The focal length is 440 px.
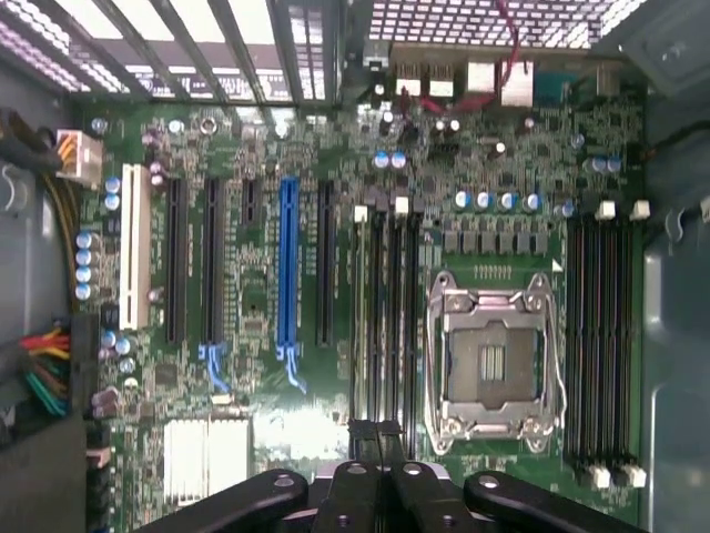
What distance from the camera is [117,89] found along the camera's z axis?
0.740 ft

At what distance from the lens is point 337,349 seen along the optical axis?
247 mm

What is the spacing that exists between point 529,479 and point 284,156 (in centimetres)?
23.3

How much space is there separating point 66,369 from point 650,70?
0.319m

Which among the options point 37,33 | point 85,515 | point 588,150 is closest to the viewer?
point 37,33

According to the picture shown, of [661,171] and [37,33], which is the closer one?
[37,33]

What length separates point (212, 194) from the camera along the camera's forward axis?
0.239 m

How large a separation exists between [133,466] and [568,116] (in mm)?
320

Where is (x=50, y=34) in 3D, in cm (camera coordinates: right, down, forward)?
(-12.2, -9.5, 17.4)

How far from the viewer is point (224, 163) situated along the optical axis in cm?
24.5

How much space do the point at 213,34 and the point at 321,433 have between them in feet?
0.668

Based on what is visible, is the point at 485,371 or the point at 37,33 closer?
the point at 37,33

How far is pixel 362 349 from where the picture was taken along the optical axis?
0.246 metres

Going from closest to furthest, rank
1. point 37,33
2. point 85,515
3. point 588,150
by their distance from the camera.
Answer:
point 37,33
point 85,515
point 588,150

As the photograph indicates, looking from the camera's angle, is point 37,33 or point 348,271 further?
point 348,271

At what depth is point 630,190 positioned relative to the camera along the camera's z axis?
25.7 cm

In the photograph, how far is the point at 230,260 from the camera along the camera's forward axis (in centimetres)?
24.4

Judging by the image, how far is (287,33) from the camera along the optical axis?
0.558 ft

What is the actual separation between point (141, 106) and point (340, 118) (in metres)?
0.111

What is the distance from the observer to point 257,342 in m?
0.245

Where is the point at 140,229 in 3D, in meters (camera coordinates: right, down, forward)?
(-0.113, -0.022, 0.229)

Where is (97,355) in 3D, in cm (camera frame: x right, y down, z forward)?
(-13.9, 4.6, 23.5)

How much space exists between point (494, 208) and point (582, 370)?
0.354 ft
